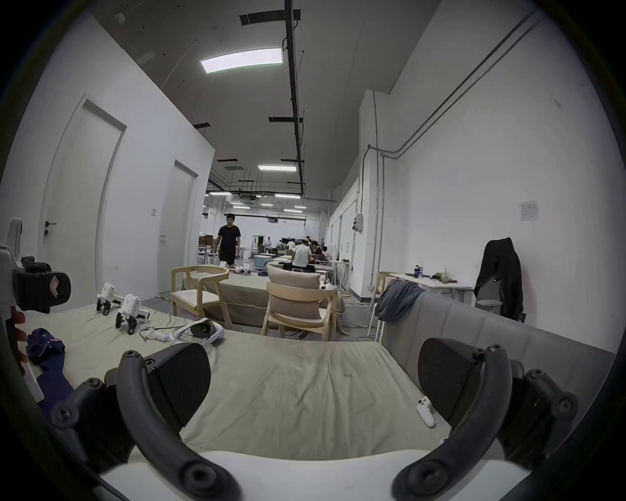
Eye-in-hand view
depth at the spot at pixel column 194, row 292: 1.600 m
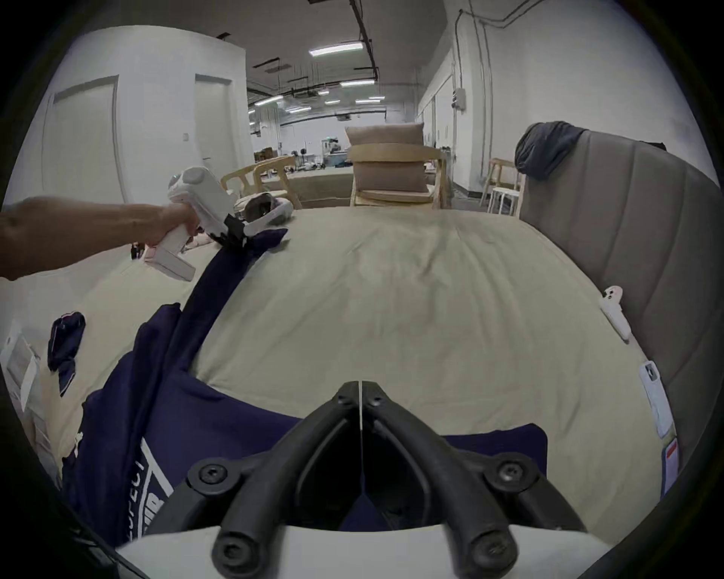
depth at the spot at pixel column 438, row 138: 4.216 m
